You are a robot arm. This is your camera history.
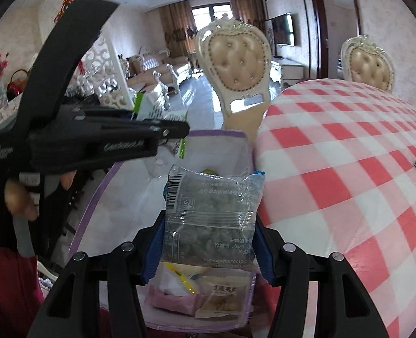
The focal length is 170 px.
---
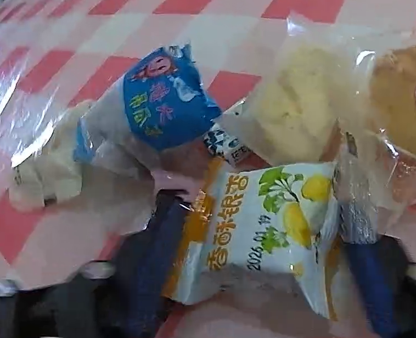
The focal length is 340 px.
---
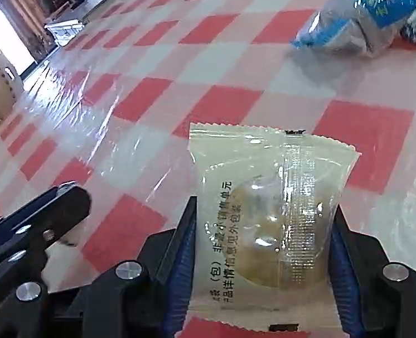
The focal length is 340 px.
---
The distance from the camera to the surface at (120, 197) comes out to 0.251 m.
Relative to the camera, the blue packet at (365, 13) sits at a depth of 0.181 m.
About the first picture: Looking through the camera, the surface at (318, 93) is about 0.407 m away.
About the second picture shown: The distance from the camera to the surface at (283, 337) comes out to 0.111 m.
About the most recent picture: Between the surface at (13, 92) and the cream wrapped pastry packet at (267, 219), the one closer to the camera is the cream wrapped pastry packet at (267, 219).
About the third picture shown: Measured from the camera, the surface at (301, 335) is 0.129 m away.
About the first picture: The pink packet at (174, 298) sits 0.195 m from the camera.
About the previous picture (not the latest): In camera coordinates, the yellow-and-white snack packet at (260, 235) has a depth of 0.097 m.
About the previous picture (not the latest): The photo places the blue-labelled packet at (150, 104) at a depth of 0.142 m.
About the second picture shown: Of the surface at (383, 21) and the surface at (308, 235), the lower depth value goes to the surface at (308, 235).
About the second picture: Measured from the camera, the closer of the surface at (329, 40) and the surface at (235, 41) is the surface at (329, 40).
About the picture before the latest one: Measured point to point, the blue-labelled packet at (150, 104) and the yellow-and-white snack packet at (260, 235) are 0.076 m apart.
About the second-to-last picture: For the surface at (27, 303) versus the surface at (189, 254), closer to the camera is the surface at (27, 303).
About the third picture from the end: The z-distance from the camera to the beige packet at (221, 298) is 0.187 m.
